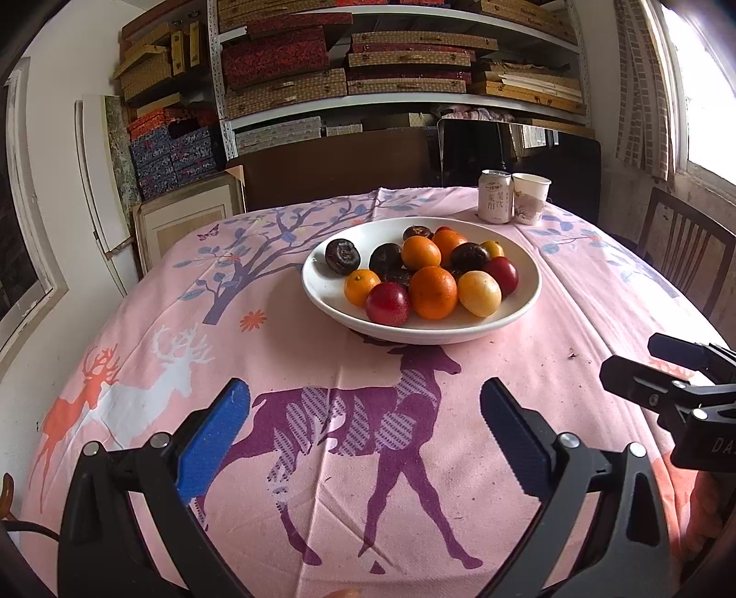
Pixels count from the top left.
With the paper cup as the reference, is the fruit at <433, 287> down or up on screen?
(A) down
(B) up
A
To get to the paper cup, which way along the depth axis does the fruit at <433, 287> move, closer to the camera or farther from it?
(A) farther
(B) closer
A
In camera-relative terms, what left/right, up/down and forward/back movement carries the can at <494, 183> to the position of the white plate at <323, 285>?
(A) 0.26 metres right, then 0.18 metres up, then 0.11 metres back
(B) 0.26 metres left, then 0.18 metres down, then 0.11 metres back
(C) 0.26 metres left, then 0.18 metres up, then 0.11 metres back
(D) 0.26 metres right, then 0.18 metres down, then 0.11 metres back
B
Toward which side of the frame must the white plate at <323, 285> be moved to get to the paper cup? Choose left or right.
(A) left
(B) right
B
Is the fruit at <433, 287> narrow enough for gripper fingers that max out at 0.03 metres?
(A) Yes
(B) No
B
